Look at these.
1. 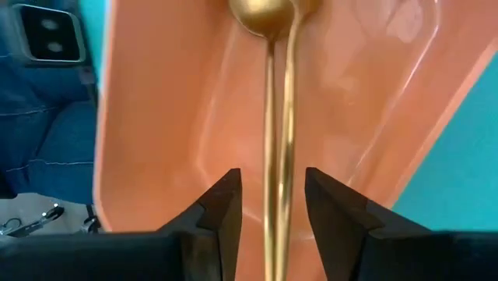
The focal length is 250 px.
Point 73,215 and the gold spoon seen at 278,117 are 3173 mm apart.
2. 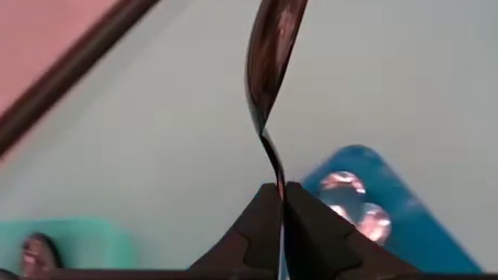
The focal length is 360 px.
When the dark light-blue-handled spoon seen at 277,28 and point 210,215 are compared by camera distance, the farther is point 210,215.
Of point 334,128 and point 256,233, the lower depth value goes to point 256,233.
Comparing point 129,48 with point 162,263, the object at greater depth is point 129,48.
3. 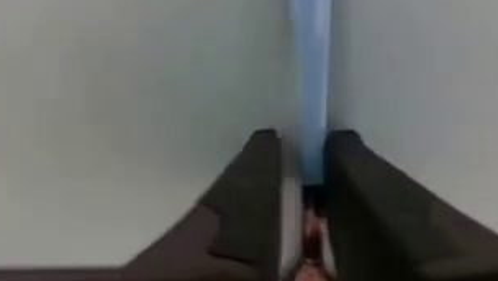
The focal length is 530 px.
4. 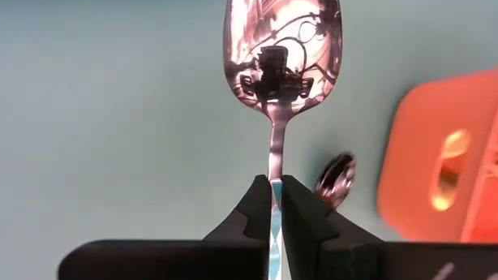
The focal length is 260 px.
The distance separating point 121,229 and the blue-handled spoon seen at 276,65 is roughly 154 mm.
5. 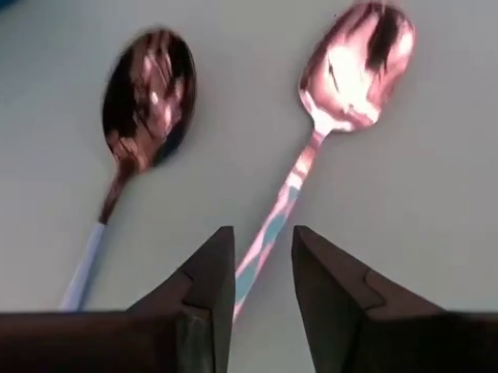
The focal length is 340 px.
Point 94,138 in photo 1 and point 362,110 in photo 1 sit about 458 mm from each other.
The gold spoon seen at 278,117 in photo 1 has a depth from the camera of 158 mm.
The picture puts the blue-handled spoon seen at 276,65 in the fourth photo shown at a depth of 93 mm.
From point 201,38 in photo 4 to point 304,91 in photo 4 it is 101 mm.
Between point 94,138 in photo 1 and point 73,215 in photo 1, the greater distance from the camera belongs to point 73,215 in photo 1.
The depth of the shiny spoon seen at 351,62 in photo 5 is 133 mm.
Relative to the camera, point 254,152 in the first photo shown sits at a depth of 185 mm.
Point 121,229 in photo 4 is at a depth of 176 mm.
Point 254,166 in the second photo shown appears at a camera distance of 316 mm.
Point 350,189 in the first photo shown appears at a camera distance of 81 mm.
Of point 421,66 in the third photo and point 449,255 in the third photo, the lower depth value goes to point 449,255 in the third photo.
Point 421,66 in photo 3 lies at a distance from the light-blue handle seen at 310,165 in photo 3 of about 26 mm.
